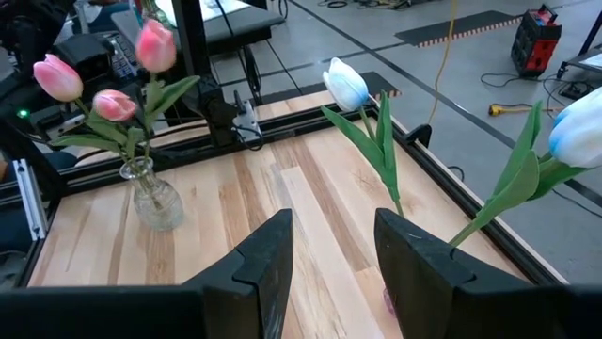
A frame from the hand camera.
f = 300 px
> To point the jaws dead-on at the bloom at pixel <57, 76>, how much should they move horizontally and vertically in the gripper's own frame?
left: 269 millimeters / up: 37 millimeters
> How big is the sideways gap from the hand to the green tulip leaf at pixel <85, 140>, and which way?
left: 287 millimeters
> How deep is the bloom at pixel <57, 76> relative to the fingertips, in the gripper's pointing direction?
230 millimeters
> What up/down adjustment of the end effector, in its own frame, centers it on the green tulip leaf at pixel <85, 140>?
down: 42 millimeters
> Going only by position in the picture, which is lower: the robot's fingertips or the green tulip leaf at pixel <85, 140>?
the robot's fingertips
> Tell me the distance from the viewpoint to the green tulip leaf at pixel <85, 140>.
377 millimeters
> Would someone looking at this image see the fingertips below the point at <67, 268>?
no
